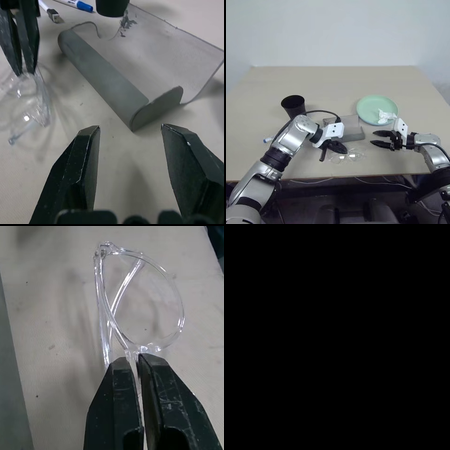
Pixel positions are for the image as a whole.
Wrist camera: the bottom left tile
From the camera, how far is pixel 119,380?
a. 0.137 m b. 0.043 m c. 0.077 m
c.
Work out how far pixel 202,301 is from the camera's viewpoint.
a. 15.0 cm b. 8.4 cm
a.
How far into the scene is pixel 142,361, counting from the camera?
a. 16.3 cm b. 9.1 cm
b.
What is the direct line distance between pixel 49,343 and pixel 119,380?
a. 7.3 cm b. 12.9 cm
a.
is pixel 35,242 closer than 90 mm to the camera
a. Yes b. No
b.
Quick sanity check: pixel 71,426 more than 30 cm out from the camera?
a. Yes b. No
b.
